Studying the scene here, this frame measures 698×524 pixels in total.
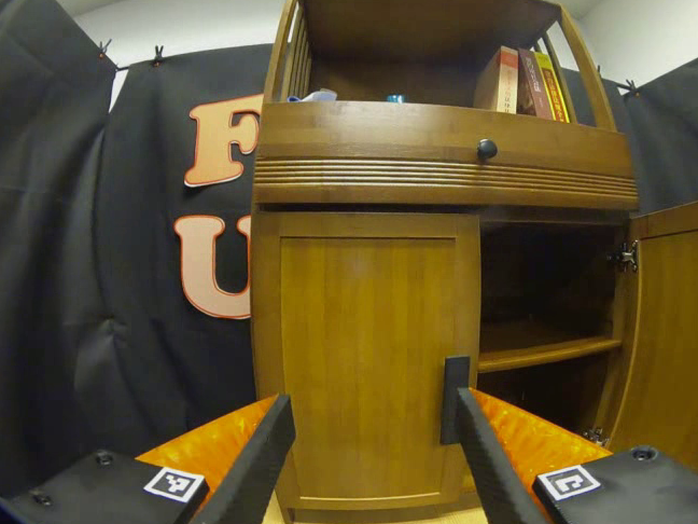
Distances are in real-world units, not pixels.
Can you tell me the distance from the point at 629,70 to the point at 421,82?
1.044 m

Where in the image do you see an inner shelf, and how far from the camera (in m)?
(544,348), 0.454 m

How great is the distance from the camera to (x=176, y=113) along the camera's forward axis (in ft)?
3.030

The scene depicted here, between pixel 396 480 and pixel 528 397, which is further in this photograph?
pixel 528 397

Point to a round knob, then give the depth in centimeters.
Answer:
(485, 149), 37.6 centimeters

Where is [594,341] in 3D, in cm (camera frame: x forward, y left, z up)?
(44.8, -39.7, -15.6)

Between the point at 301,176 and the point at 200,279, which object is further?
the point at 200,279

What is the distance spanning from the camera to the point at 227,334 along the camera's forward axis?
934 mm

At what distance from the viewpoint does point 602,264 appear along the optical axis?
48.3cm

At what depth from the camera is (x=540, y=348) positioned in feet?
1.509

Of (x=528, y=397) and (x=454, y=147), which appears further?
(x=528, y=397)

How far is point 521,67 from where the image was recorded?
56.0 centimetres

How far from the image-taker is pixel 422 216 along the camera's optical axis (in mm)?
402

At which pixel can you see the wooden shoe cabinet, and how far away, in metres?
[374,160], 0.394 metres

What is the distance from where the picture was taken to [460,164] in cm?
39.4

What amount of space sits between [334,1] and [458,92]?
1.370ft

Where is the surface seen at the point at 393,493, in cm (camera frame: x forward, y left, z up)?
(40.1, -5.8, -39.3)

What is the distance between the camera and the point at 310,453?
1.329 feet

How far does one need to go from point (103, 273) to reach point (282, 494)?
79.1 cm

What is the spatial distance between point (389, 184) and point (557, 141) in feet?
0.867
